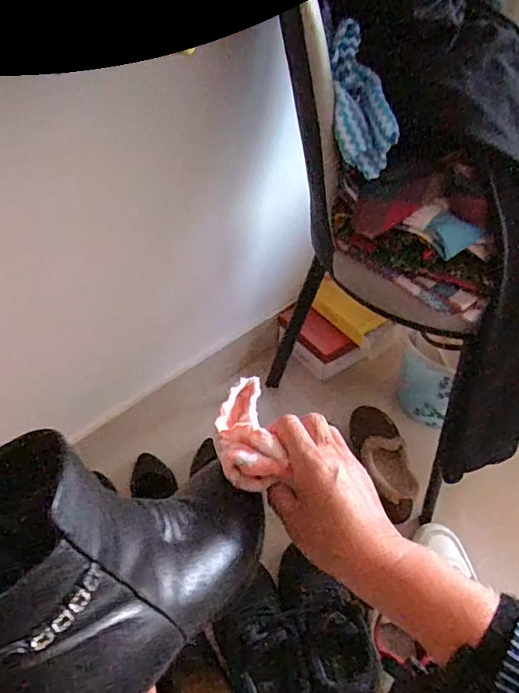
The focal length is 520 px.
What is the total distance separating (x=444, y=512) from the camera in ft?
3.00

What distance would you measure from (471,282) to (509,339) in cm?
10.9

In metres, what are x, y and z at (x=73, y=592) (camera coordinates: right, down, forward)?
(-0.086, 0.114, 0.238)

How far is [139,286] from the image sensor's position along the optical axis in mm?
1069

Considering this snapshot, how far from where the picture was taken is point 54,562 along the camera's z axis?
234mm

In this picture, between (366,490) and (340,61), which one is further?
(340,61)

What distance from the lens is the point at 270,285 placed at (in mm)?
1116

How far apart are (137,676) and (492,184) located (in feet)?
1.93

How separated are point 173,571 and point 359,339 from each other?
835mm

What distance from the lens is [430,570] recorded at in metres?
0.33

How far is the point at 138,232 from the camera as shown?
1031mm

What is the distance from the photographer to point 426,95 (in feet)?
2.02

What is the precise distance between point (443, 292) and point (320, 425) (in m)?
0.33

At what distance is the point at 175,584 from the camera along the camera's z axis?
12.05 inches

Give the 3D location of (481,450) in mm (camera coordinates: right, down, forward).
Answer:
(328, 153, 760)

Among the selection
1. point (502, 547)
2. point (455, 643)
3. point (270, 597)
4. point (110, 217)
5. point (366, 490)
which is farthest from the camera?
point (110, 217)

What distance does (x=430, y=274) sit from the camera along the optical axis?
654 millimetres

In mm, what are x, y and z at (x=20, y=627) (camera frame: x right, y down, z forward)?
(-104, 123, 225)

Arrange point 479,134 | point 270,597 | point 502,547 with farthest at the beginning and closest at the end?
point 502,547 > point 270,597 > point 479,134

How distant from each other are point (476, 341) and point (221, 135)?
585 millimetres

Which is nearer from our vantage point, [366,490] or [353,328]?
[366,490]

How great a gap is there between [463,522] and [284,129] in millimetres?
776

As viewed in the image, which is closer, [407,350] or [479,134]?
[479,134]
